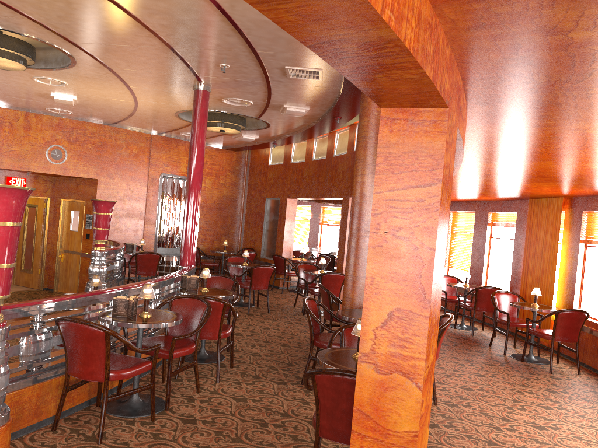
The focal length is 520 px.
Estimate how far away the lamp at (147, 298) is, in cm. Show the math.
Opposite edges: (150, 283), (142, 318)
Actual size ≈ 28.0 cm
Size in pixels = √((150 − 142)² + (318 − 283)²) = 36 px
Depth = focal length × actual size ÷ size in pixels = 520 × 28.0 ÷ 36 = 404.4 cm
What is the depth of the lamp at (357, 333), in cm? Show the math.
Opposite edges: (358, 319), (354, 358)
Actual size ≈ 26.0 cm
Size in pixels = √((358 − 354)² + (358 − 319)²) = 39 px
Depth = focal length × actual size ÷ size in pixels = 520 × 26.0 ÷ 39 = 346.7 cm
